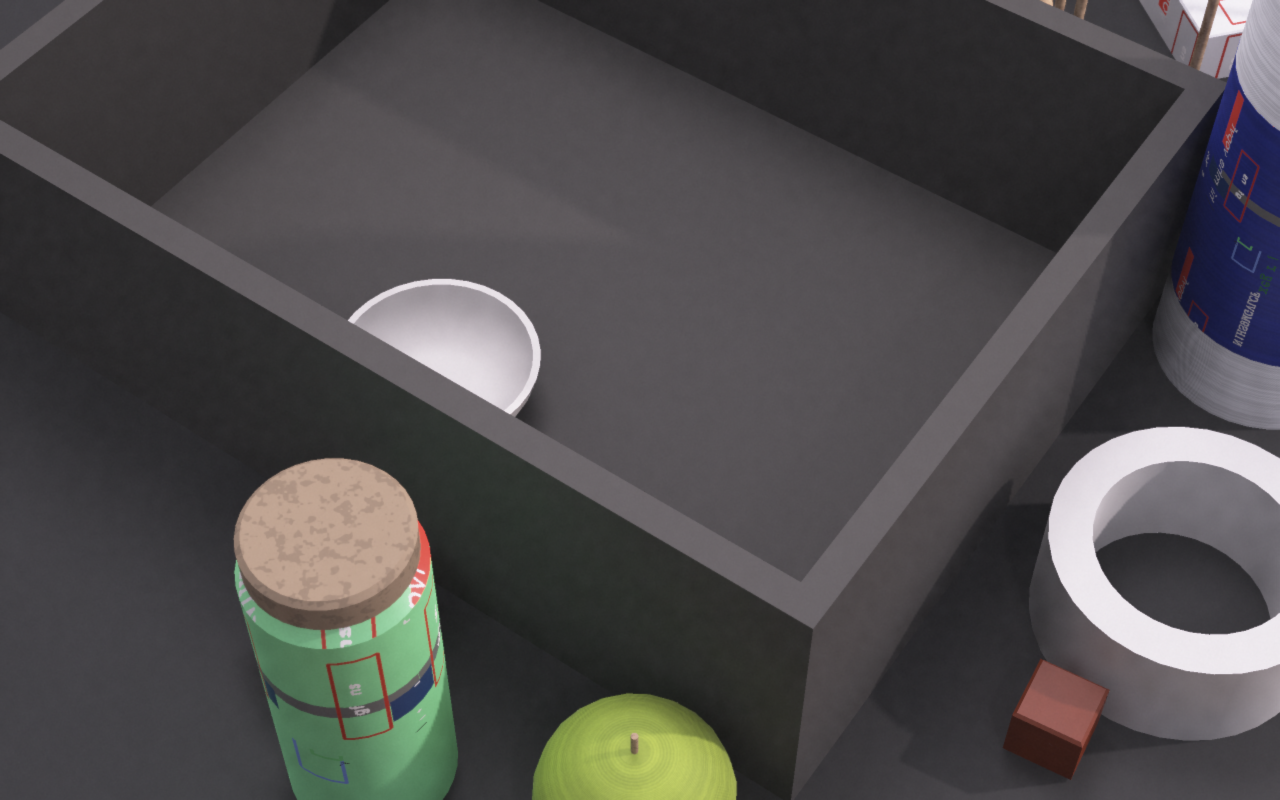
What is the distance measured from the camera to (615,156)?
0.94 m

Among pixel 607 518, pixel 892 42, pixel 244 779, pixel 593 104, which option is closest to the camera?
pixel 607 518

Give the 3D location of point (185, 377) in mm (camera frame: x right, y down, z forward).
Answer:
(-178, -9, 817)

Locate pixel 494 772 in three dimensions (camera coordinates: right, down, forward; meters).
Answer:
(-0.053, 0.135, 0.756)

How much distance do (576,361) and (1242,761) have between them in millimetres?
307

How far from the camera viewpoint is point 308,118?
95.6cm

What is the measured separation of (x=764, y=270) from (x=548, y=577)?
0.22 meters

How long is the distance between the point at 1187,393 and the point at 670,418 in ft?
0.70

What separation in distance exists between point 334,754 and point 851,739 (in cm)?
19.5

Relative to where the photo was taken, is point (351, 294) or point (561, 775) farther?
point (351, 294)

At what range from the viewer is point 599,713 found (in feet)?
2.31

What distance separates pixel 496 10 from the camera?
1.00 meters

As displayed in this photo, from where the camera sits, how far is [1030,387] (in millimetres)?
759

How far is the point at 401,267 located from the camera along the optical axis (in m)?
0.90

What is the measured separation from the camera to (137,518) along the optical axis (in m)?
0.82

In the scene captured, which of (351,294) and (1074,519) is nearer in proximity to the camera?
(1074,519)

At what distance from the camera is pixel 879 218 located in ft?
3.02
